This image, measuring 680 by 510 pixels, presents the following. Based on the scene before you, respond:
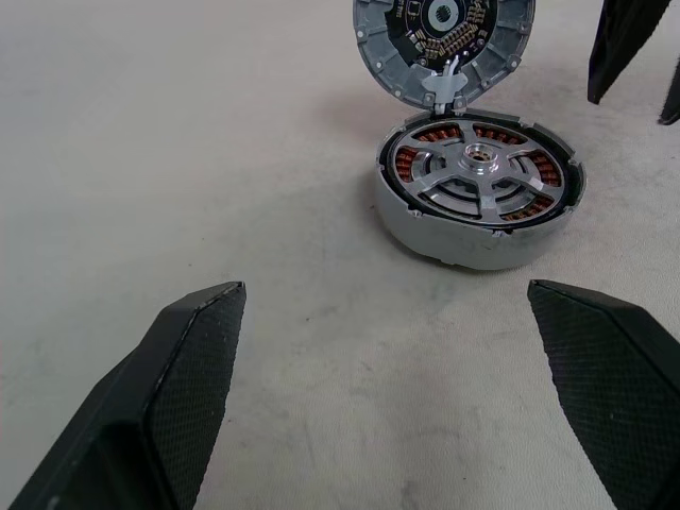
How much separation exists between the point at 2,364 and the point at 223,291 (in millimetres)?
127

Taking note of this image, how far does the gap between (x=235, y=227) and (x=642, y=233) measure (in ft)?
0.658

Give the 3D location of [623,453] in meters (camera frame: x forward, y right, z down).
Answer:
(0.069, 0.047, 0.033)

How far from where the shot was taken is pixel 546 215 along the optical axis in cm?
17.1

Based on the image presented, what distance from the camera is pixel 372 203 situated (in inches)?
8.67

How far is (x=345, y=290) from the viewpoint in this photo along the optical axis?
184mm

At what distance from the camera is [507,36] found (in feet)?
0.626

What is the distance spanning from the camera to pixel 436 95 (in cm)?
20.9

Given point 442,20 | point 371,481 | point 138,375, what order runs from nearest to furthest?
point 138,375 → point 371,481 → point 442,20

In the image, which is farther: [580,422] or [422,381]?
[422,381]

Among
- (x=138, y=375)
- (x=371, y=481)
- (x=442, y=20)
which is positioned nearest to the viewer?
(x=138, y=375)

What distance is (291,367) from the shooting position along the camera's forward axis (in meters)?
0.160

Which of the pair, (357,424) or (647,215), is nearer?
(357,424)

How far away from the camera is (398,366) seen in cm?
16.0

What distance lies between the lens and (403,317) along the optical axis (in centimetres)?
17.5

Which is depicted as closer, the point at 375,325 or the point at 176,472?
the point at 176,472

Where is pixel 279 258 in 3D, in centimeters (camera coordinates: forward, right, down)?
(19.5, -2.8, 0.1)

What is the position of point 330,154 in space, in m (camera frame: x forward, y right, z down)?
(0.243, -0.006, -0.059)

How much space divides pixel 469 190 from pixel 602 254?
74 millimetres

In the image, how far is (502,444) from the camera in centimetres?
14.1

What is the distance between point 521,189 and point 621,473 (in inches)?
5.26

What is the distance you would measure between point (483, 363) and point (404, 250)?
0.064 meters

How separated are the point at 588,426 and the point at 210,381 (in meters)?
0.072
